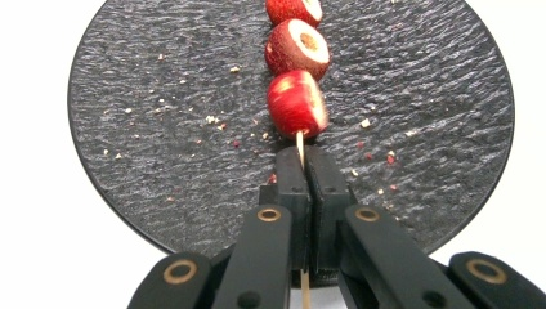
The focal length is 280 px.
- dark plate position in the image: (160, 129)
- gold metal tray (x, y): Can't see any gold metal tray.
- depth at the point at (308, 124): 9.8 centimeters.
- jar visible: No.
